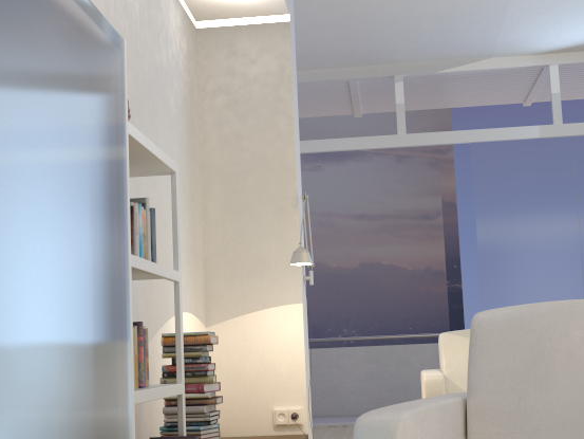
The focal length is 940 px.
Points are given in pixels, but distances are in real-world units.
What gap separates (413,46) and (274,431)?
4125mm

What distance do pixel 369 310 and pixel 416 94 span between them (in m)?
5.59

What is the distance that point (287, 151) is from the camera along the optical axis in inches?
271

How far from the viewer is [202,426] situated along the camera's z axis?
4.50 m

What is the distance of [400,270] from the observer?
1565 centimetres

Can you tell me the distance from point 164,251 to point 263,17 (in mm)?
2270

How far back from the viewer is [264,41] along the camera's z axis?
7.01 metres

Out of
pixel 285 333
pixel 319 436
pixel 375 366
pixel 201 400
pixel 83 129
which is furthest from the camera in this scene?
pixel 375 366

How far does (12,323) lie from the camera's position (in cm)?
161

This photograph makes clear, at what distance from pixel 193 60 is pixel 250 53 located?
0.43 meters

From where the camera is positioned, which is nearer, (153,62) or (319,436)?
(153,62)

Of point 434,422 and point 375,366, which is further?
point 375,366

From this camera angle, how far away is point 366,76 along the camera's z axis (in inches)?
375

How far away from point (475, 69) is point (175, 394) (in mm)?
6524

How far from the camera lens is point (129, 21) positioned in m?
5.15

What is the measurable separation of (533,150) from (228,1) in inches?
155

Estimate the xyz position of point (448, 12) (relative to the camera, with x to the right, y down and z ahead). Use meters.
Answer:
(1.34, -1.78, 8.09)

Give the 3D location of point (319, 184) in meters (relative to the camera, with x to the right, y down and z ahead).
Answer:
(0.44, -0.55, 14.95)

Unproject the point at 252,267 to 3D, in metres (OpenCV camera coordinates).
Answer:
(-0.28, 0.35, 6.78)

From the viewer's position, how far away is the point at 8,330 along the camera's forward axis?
1.59m

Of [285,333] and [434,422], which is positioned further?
[285,333]

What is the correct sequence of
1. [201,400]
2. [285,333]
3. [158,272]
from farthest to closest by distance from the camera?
[285,333] → [201,400] → [158,272]

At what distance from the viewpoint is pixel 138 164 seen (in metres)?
3.79
